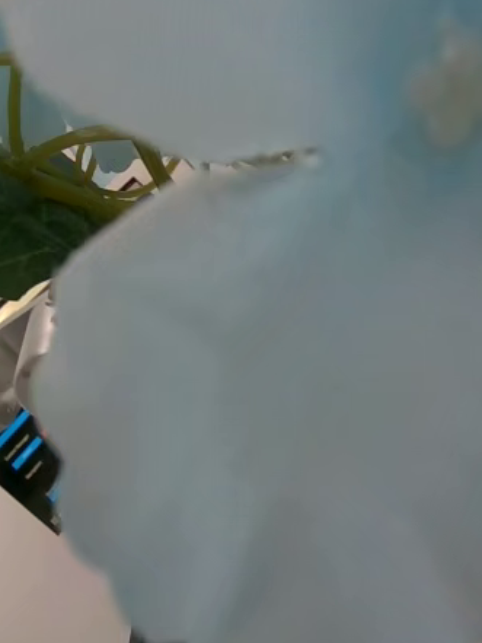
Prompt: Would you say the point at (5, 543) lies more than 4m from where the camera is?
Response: No

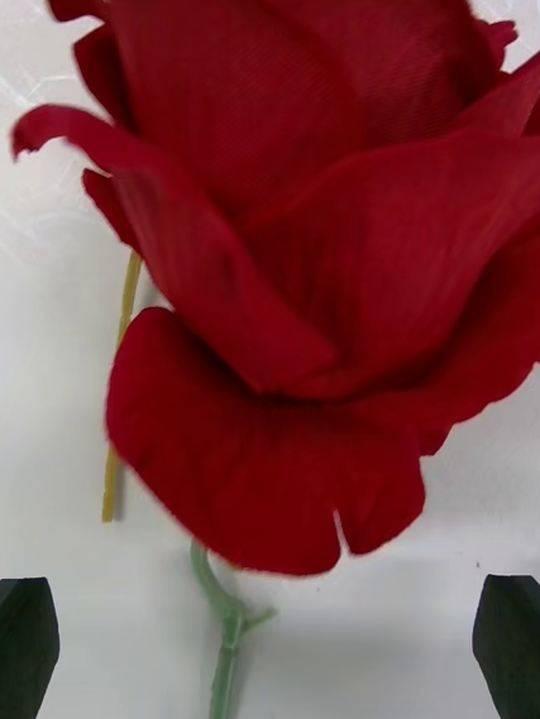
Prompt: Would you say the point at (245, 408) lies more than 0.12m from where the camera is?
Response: No

